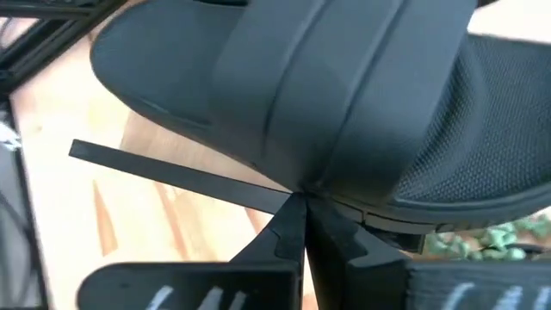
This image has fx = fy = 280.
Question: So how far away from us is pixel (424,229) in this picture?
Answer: 10.7 centimeters

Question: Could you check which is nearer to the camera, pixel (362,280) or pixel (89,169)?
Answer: pixel (362,280)

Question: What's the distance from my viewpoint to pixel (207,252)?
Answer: 32.6 centimeters

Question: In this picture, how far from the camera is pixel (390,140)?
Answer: 8.7 centimeters

